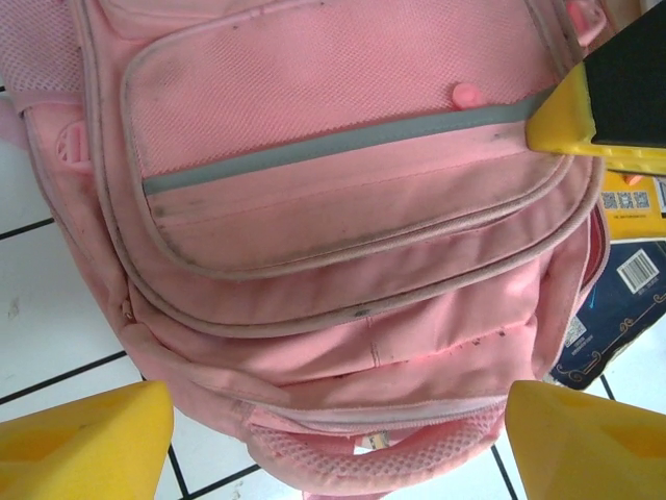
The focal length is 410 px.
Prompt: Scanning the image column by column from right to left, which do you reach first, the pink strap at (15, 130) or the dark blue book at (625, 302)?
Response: the dark blue book

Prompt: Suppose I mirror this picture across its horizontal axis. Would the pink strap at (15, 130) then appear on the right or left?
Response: left

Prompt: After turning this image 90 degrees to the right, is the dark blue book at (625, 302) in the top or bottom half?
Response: bottom

